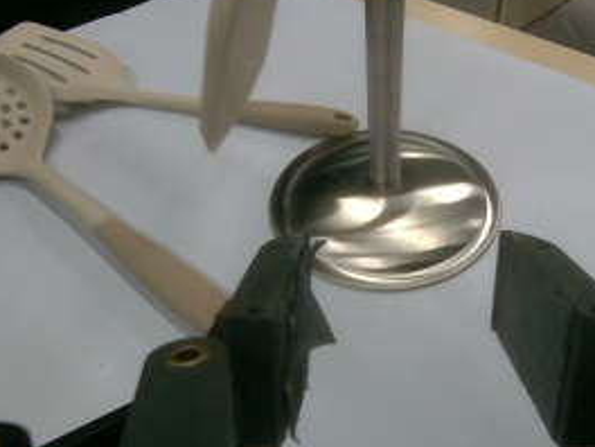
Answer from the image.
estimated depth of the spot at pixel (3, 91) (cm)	38.5
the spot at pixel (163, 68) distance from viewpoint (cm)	45.5
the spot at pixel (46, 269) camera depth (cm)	30.4
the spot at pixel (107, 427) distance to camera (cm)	6.7
